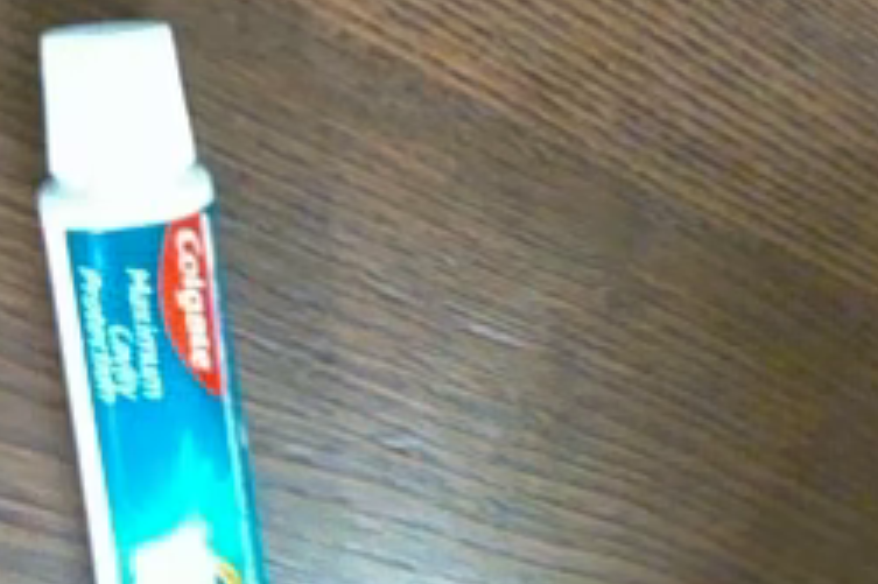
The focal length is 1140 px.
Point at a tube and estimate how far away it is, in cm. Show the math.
Position in the image: (152, 442)
Edge pixels: (78, 472), (247, 444)
Size in the image = √((247 − 78)² + (472 − 444)²) = 171 px
Physical size ≈ 2.4 cm
Distance = focal length × physical size ÷ size in the image = 1140 × 2.4 ÷ 171 = 16.0 cm
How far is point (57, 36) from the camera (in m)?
0.145
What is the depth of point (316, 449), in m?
0.178
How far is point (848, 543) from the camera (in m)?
0.221
